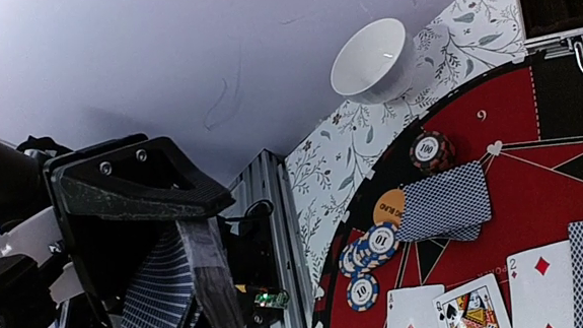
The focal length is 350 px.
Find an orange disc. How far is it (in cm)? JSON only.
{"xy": [388, 209], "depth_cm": 35.7}
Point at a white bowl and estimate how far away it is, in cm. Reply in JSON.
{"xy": [359, 63], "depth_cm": 43.9}
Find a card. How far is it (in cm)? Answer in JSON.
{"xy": [539, 271], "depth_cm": 21.9}
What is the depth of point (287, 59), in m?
0.514
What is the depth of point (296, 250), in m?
0.450
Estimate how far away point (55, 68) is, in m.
0.428
